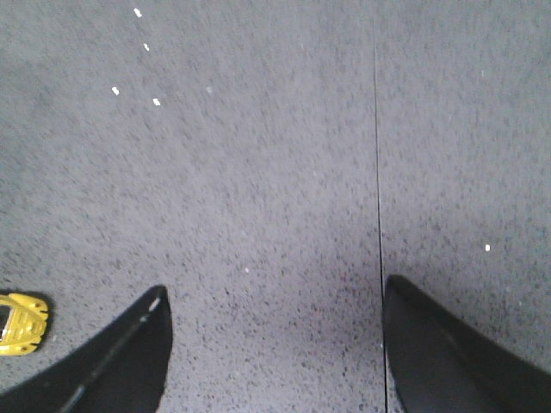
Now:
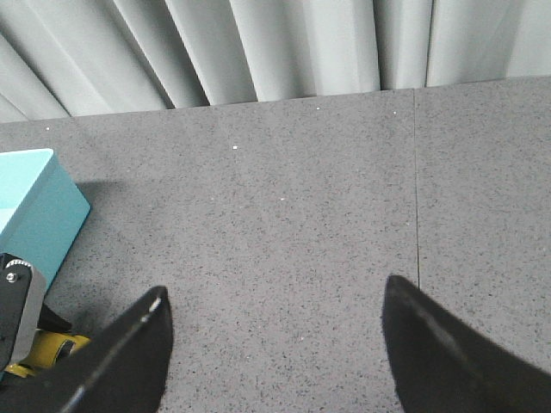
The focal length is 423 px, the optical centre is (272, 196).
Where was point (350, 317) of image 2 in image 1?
[301, 241]
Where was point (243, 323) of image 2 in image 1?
[174, 255]
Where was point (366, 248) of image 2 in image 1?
[317, 155]
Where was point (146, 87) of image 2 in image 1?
out of view
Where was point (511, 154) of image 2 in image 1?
[487, 28]
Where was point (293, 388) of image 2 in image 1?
[239, 327]
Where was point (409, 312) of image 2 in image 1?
on the gripper
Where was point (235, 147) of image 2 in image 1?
[142, 17]
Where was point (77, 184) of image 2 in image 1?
out of view
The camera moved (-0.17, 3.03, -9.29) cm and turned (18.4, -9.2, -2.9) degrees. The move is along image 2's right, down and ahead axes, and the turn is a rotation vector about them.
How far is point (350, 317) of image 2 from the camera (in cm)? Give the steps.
In image 1: (301, 241)
Lens distortion: small
Corrected for the turn = (301, 241) rotated by (-18.4, 9.2, 2.9) degrees = (371, 395)
Shift in y = 395 − 317 = 78 px
Pixels from centre = 395 − 196 = 199 px
Depth = (focal length × move down − pixels from centre × move ahead) / shift = (423 × 3.03 − 199 × (-9.29)) / 78 = (1281.69 − (-1848.71)) / 78 = 3130.4 / 78 = 40.1 cm
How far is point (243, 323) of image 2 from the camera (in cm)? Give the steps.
In image 1: (174, 255)
Lens distortion: small
Corrected for the turn = (174, 255) rotated by (-18.4, 9.2, 2.9) degrees = (231, 398)
Shift in y = 398 − 323 = 75 px
Pixels from centre = 398 − 196 = 202 px
Depth = (focal length × move down − pixels from centre × move ahead) / shift = (423 × 3.03 − 202 × (-9.29)) / 75 = (1281.69 − (-1876.58)) / 75 = 3158.27 / 75 = 42.1 cm
